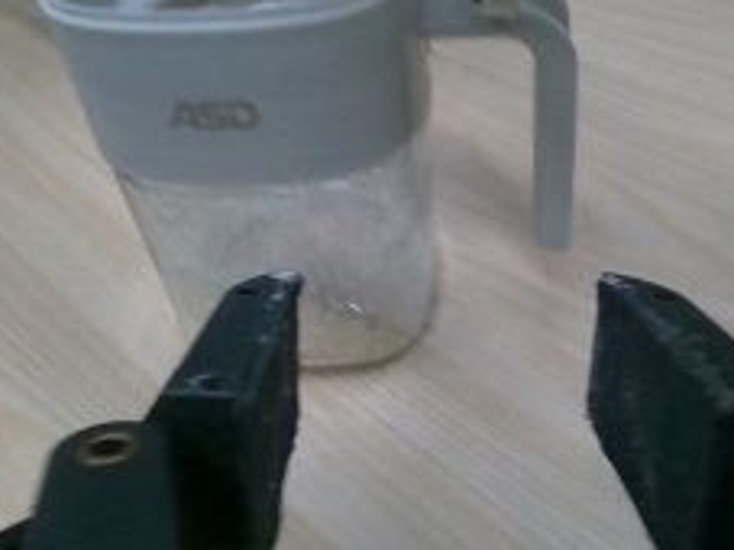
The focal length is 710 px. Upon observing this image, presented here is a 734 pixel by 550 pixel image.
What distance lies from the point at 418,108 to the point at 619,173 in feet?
0.389

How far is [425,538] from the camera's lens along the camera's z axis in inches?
6.26

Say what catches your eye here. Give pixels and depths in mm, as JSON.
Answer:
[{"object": "open jar", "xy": [279, 111], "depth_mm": 130}]

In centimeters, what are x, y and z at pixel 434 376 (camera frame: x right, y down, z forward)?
(1.8, 2.7, 18.9)

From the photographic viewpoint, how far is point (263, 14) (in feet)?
0.387

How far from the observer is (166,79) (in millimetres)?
126

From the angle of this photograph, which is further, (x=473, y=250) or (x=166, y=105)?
(x=473, y=250)

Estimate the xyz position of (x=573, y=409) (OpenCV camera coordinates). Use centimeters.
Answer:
(5.3, 3.4, 17.8)

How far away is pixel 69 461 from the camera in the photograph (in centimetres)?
6.6

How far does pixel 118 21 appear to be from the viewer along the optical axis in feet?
0.396

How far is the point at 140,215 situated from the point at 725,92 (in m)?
0.225

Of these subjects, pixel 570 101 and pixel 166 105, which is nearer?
pixel 166 105

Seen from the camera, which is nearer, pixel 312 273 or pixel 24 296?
pixel 312 273

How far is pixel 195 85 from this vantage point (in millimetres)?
127

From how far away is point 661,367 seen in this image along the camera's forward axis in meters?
0.080

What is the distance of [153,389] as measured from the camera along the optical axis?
0.633ft

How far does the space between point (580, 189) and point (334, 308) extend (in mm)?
107
